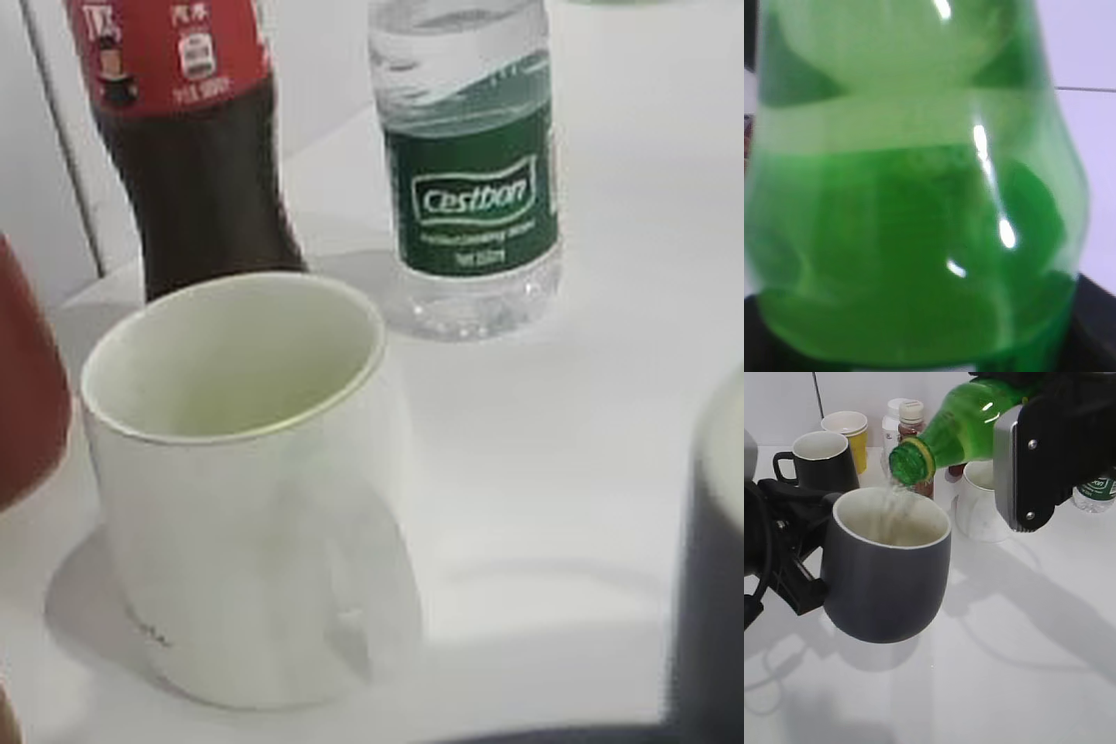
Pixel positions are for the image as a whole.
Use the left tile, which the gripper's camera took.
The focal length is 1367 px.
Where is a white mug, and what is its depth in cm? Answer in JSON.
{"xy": [249, 471], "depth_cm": 32.0}
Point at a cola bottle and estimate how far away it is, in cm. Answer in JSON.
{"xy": [190, 93], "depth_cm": 42.6}
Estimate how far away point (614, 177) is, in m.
0.575
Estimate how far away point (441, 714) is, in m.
0.353
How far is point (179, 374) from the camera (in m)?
0.377
